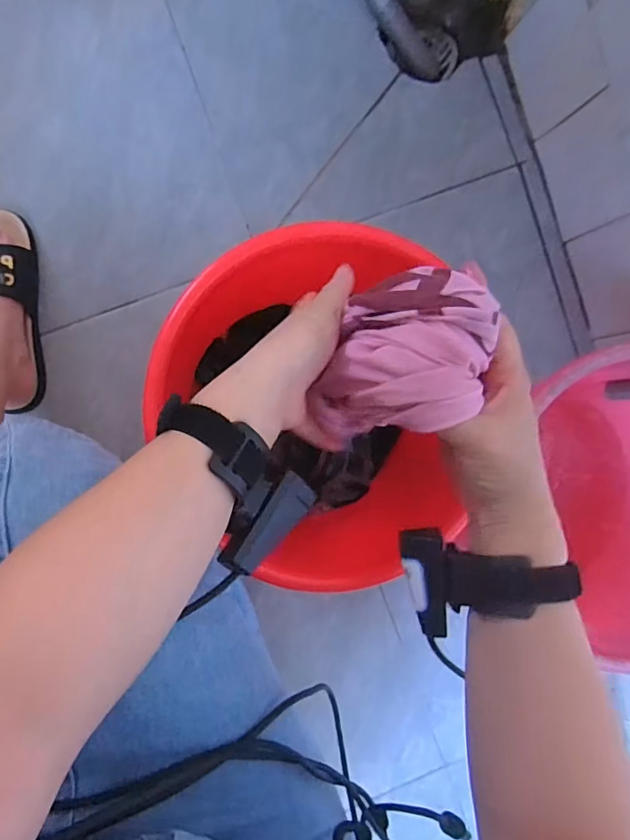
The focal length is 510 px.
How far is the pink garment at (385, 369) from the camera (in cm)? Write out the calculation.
Opposite edges: (305, 395), (485, 394)
Real span ~ 10.8 cm
Span in pixels = sqrt((485 - 305)**2 + (395 - 394)**2) = 180 px
Distance = focal length * real span / span in pixels = 510 * 10.8 / 180 = 30.6 cm
